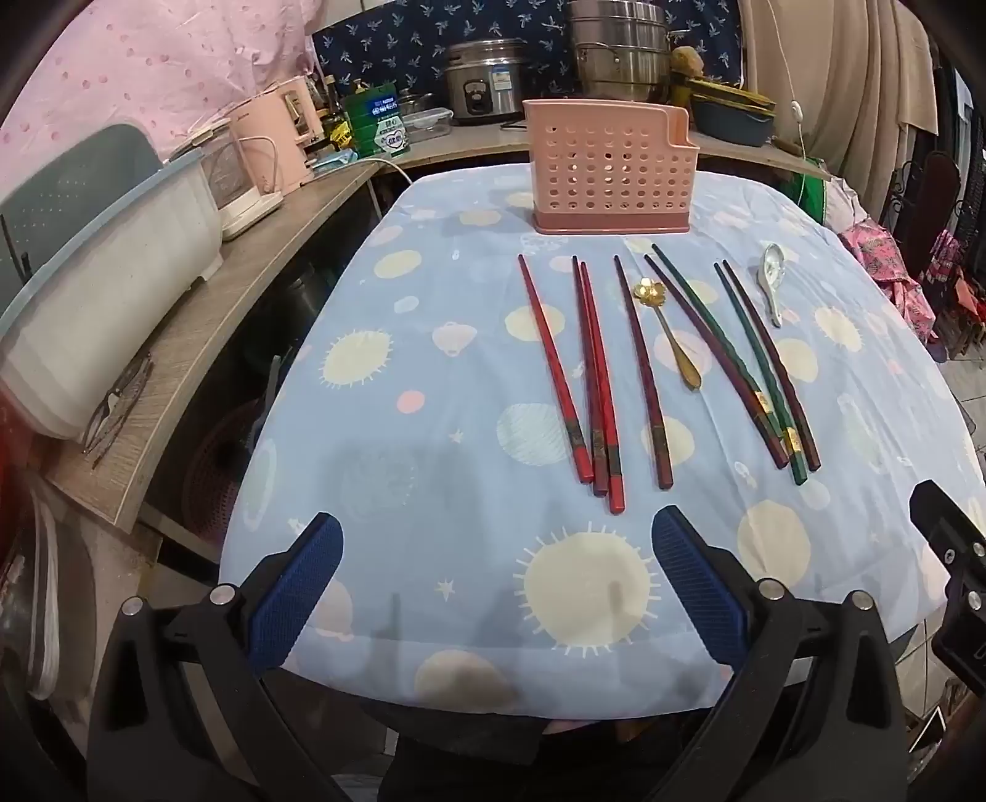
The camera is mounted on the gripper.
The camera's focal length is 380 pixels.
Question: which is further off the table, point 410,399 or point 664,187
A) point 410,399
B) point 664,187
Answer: B)

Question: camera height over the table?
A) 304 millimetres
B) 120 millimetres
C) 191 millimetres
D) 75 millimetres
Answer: C)

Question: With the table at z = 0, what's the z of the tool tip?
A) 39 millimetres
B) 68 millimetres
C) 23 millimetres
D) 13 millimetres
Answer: B)

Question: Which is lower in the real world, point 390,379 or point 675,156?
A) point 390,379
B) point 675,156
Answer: A)

